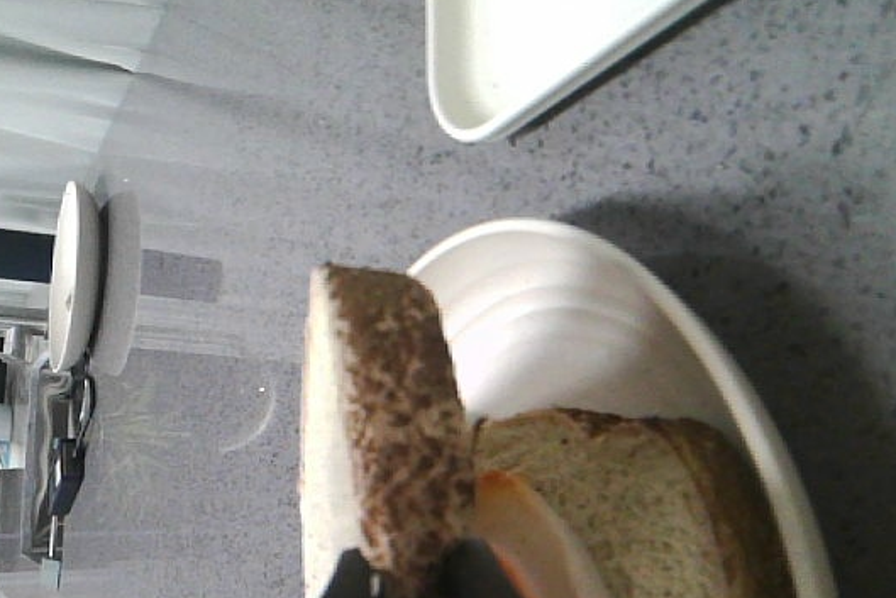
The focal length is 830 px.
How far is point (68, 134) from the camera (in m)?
0.981
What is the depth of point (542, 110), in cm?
22.0
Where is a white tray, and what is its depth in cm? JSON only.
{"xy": [507, 51], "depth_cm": 23.6}
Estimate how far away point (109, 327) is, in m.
0.830
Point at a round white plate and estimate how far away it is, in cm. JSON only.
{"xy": [75, 321], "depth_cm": 89.5}
